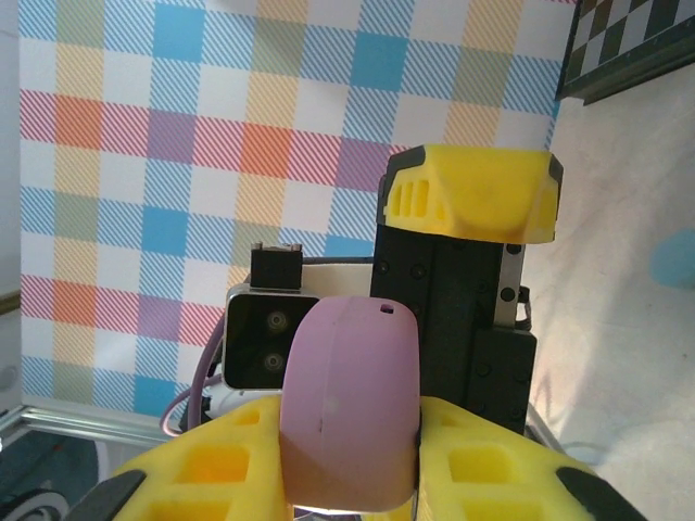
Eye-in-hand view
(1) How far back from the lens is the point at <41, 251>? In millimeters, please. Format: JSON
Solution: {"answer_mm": 830}
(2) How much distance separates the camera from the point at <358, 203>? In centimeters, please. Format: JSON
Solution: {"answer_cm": 77.1}
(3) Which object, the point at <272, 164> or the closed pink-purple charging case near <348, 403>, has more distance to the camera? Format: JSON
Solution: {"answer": "point at <272, 164>"}
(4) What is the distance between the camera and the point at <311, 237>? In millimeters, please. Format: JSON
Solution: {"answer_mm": 788}
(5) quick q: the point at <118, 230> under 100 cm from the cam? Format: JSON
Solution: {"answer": true}
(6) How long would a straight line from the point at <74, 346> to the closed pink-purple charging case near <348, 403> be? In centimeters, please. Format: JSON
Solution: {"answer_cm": 98.1}
